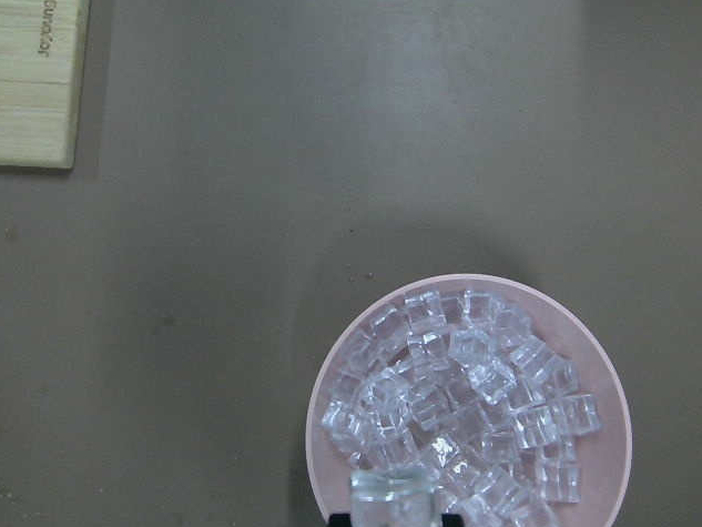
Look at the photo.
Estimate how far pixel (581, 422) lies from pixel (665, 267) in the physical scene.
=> 6.5 in or so.
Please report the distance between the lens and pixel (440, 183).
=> Close to 16.5 in.
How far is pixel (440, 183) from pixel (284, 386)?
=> I'd say 8.1 in.
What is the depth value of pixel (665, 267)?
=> Estimated at 16.4 in.
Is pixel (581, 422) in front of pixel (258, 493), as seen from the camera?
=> Yes
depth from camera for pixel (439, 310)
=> About 13.5 in from the camera.
